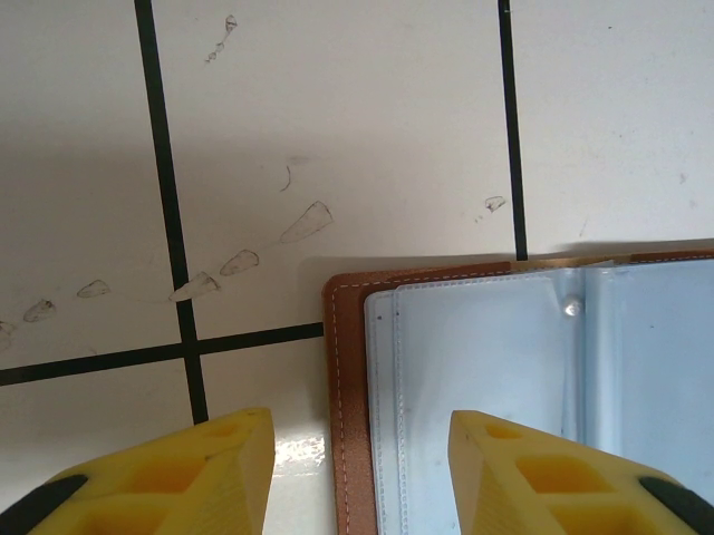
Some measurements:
Is distance camera to pixel 281,202 smaller than 3 inches?
no

how far pixel 196,292 from pixel 681,191
Answer in inches. Spell it out.
six inches

Which one's nearer, pixel 169,261 or pixel 681,191?
pixel 169,261

Estimate the distance between the camera and pixel 196,292. Answer in inches. Spell it out.
five inches

What is the true 3D distance from pixel 128,206 to pixel 211,445? Answer in inches. Spell it out.
three inches

Depth-wise, pixel 94,287 or pixel 211,445: which comes first?
pixel 211,445

